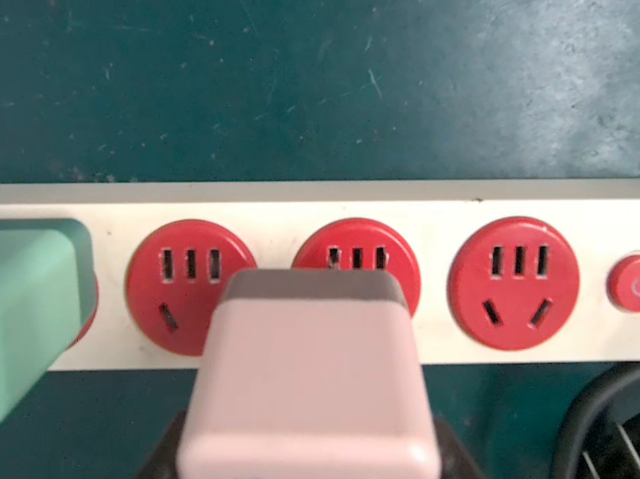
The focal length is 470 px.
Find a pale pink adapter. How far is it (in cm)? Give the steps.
Location: (310, 423)
Edges: (187, 416), (431, 416)
Size in pixels = 431 - 187 = 244 px
Actual size ≈ 3.7 cm
Distance = focal length * actual size / size in pixels = 470 * 3.7 / 244 = 7.1 cm
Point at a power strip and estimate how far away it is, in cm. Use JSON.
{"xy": [634, 226], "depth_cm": 13.2}
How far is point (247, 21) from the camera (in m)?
0.146
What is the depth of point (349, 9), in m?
0.147
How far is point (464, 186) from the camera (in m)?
0.147
